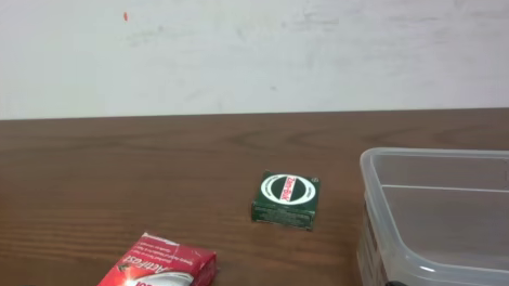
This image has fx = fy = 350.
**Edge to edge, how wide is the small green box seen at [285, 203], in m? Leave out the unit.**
0.060

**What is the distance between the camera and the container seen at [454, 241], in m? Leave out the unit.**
0.321

